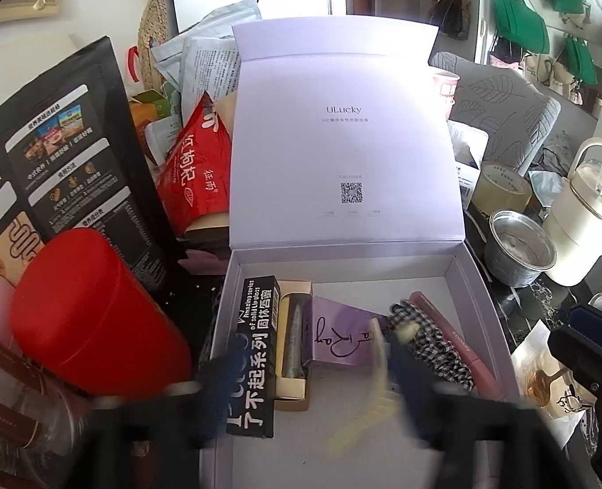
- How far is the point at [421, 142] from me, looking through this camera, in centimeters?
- That's 24.0 cm.
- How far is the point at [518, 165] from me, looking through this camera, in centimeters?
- That's 39.3 cm.
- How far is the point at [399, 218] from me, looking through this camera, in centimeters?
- That's 23.5 cm.
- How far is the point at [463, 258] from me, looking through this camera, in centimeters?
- That's 22.9 cm.
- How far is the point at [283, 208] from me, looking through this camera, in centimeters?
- That's 24.2 cm.
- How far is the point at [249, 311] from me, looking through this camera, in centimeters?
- That's 18.7 cm.
